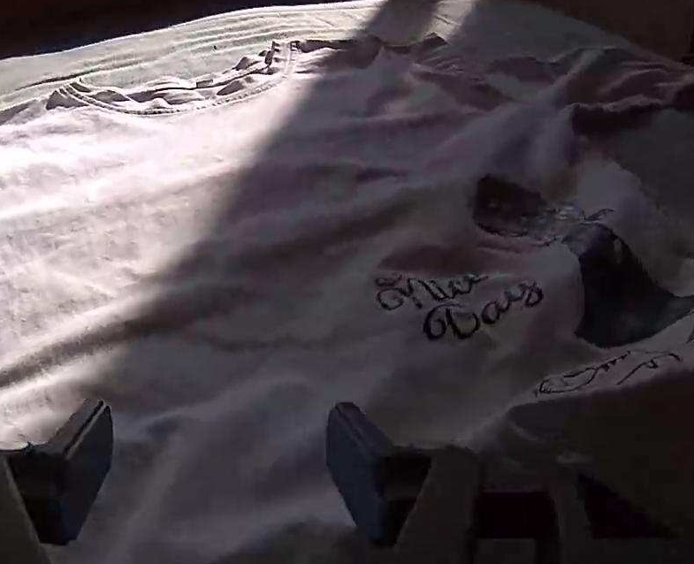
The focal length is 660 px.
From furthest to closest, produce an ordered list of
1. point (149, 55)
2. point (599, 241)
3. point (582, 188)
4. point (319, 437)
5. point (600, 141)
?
1. point (149, 55)
2. point (600, 141)
3. point (582, 188)
4. point (599, 241)
5. point (319, 437)

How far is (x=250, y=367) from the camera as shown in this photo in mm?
263

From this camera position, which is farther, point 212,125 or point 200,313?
point 212,125

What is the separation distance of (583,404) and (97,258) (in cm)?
23.2

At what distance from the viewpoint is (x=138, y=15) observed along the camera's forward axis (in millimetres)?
680

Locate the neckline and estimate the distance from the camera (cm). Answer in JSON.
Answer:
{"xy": [171, 97], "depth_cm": 48.4}

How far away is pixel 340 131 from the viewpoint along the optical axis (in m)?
0.428

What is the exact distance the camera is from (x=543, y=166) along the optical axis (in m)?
0.415

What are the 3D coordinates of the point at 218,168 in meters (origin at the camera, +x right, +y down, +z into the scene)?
(-0.076, -0.068, 0.386)

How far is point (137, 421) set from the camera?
0.233 meters

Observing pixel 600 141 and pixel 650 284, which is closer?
pixel 650 284

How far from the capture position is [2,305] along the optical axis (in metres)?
0.273

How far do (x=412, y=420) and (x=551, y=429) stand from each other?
5.4cm

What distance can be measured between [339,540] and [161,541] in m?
0.058

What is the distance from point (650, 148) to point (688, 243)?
160 mm

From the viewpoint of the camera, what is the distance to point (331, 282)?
0.309 meters

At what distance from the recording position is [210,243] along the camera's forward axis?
1.072 ft

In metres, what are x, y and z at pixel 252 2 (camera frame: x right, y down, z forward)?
(-0.106, -0.342, 0.750)
